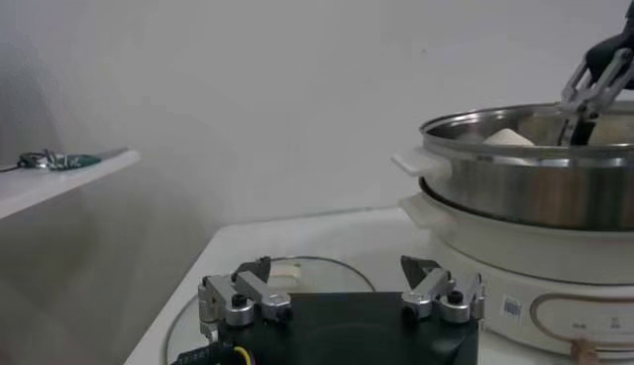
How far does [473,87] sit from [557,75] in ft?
0.56

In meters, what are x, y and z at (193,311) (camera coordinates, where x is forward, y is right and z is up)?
(0.468, -0.183, -0.182)

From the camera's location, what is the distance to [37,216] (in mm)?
764

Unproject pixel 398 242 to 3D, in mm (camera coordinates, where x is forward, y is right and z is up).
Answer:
(591, 143, -103)

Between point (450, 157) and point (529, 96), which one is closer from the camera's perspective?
point (450, 157)

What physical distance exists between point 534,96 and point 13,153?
1140 mm

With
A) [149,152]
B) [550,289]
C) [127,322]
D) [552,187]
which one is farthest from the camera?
[127,322]

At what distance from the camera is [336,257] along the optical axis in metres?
0.57

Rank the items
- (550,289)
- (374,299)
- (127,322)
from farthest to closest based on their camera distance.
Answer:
(127,322) > (550,289) > (374,299)

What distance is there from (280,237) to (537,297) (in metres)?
0.46

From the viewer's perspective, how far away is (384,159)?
0.72 metres

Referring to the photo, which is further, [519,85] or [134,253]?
[134,253]

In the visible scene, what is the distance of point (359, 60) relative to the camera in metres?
0.65

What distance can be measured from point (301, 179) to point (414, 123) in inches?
10.73

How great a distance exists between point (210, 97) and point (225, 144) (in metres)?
0.10

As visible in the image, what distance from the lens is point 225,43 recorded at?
64.8cm

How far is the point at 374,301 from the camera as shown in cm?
17.0

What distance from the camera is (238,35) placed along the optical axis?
643 mm

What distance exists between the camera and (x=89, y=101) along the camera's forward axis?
2.249ft

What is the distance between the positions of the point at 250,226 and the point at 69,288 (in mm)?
513

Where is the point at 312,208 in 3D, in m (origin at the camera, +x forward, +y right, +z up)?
(0.753, -0.018, -0.053)

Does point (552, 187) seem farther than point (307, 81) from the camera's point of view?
No

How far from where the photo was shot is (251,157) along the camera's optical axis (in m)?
0.72
